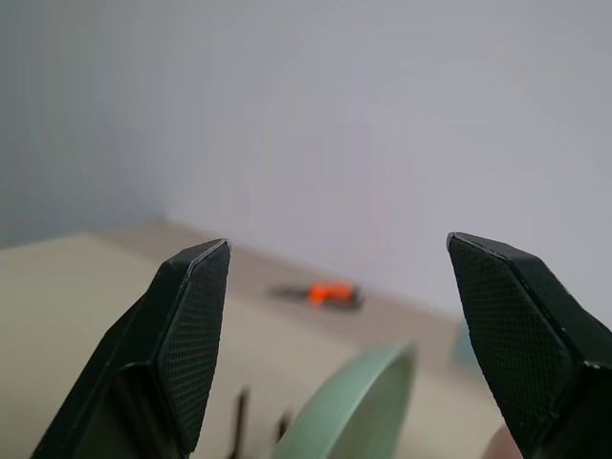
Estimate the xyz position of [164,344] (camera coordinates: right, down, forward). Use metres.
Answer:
(-0.022, 0.019, 0.060)

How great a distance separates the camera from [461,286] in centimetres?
9.5

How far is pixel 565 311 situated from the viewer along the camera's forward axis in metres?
0.063

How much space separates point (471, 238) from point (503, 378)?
3.3 centimetres

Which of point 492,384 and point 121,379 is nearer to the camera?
point 121,379

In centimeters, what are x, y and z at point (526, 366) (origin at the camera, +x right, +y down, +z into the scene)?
(4.0, 2.5, 6.7)

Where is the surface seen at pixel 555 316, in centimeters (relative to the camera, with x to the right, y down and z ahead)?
(4.2, 1.4, 6.1)

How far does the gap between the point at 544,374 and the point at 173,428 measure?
6.4cm

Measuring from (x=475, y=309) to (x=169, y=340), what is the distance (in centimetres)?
6.7

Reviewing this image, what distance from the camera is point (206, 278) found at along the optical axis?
0.267 ft

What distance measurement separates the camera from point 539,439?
0.212 ft

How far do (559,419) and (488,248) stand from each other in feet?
0.112

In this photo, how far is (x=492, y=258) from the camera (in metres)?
0.078

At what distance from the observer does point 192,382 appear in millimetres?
71

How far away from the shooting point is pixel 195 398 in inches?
2.87

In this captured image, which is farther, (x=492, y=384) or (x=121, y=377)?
(x=492, y=384)

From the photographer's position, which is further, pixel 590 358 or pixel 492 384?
pixel 492 384

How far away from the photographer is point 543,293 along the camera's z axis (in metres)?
0.066

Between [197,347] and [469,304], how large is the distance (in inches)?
2.49

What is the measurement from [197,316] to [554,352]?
63 mm

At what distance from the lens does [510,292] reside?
0.071 m
